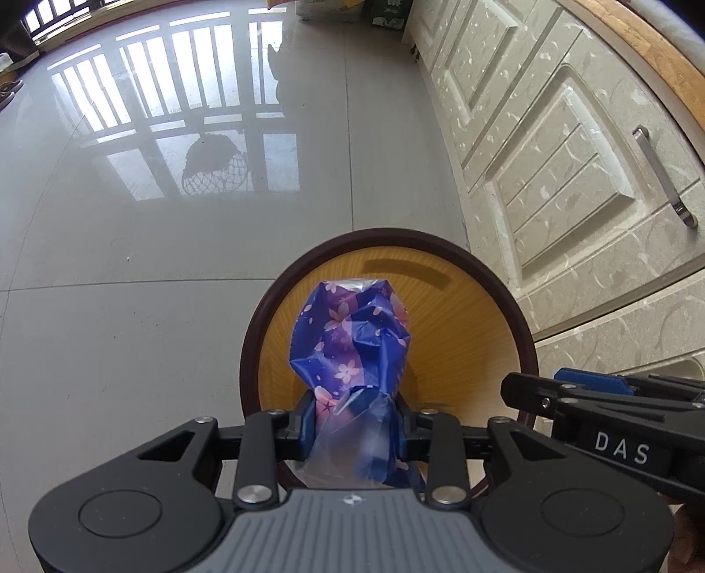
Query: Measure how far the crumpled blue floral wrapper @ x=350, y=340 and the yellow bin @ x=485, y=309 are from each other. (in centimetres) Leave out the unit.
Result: 19.6
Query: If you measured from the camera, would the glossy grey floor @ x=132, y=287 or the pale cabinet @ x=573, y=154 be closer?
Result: pale cabinet
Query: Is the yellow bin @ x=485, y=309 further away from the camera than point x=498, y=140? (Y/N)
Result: N
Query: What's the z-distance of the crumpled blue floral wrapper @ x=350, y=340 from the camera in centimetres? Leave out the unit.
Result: 15.3
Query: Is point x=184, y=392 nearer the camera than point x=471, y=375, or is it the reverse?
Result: point x=471, y=375
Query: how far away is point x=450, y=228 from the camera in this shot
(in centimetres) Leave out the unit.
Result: 59.5
